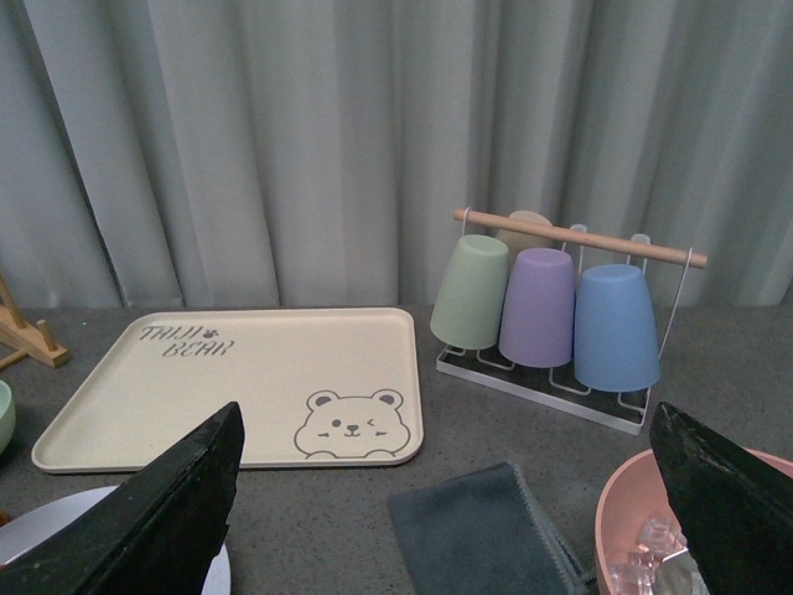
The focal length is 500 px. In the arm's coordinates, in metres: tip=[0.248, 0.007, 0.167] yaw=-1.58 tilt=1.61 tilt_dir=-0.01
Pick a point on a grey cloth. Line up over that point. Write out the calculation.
Grey cloth: pixel (475, 533)
Going straight down, the gripper lands: below the picture
Error right in the picture ≈ 0.047 m
Error up in the picture ≈ 0.184 m
Picture right, in the arm's axes = (cos(yaw), sin(yaw)) = (cos(-1.58), sin(-1.58)) = (-0.009, -1.000)
Picture up, in the arm's axes = (-sin(yaw), cos(yaw)) = (1.000, -0.009)
Move = error right × picture right + error up × picture up = 0.047 × (-0.009, -1.000) + 0.184 × (1.000, -0.009) = (0.184, -0.049) m
Target = tip + move = (0.248, 0.007) + (0.184, -0.049) = (0.432, -0.042) m
Distance to move = √(0.184² + (-0.049)²) = 0.190 m
Lined up already (within 0.02 m)? 0.190 ≥ 0.02, so no
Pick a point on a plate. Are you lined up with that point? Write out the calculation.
Plate: pixel (26, 532)
Going straight down, the gripper lands: below the picture
Error right in the picture ≈ -0.302 m
Error up in the picture ≈ 0.174 m
Picture right, in the arm's axes = (cos(yaw), sin(yaw)) = (cos(-1.58), sin(-1.58)) = (-0.009, -1.000)
Picture up, in the arm's axes = (-sin(yaw), cos(yaw)) = (1.000, -0.009)
Move = error right × picture right + error up × picture up = -0.302 × (-0.009, -1.000) + 0.174 × (1.000, -0.009) = (0.177, 0.300) m
Target = tip + move = (0.248, 0.007) + (0.177, 0.300) = (0.425, 0.307) m
Distance to move = √(0.177² + 0.300²) = 0.348 m
Lined up (within 0.02 m)? 0.348 ≥ 0.02, so no
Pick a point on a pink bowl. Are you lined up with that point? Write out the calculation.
Pink bowl: pixel (621, 527)
Going straight down, the gripper lands: below the picture
Error right in the picture ≈ 0.145 m
Error up in the picture ≈ 0.155 m
Picture right, in the arm's axes = (cos(yaw), sin(yaw)) = (cos(-1.58), sin(-1.58)) = (-0.009, -1.000)
Picture up, in the arm's axes = (-sin(yaw), cos(yaw)) = (1.000, -0.009)
Move = error right × picture right + error up × picture up = 0.145 × (-0.009, -1.000) + 0.155 × (1.000, -0.009) = (0.154, -0.146) m
Target = tip + move = (0.248, 0.007) + (0.154, -0.146) = (0.402, -0.139) m
Distance to move = √(0.154² + (-0.146)²) = 0.212 m
Lined up (within 0.02 m)? 0.212 ≥ 0.02, so no
